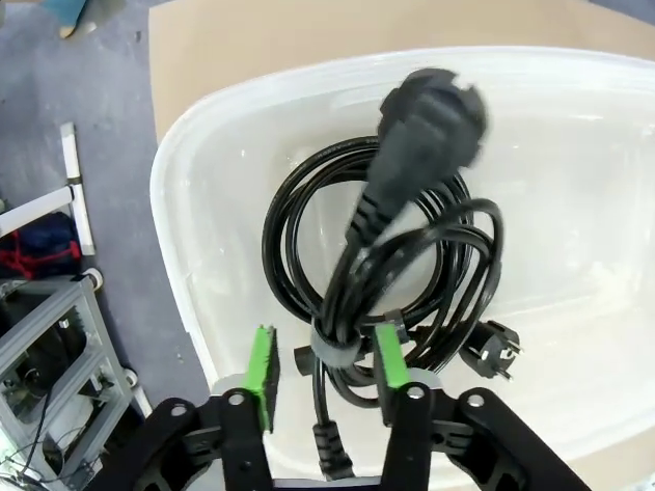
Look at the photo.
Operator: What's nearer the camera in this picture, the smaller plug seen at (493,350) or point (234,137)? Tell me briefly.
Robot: It looks like point (234,137) is nearer.
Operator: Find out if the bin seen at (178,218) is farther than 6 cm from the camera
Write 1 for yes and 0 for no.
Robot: 1
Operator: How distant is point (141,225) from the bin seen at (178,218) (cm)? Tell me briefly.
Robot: That's roughly 124.1 cm.
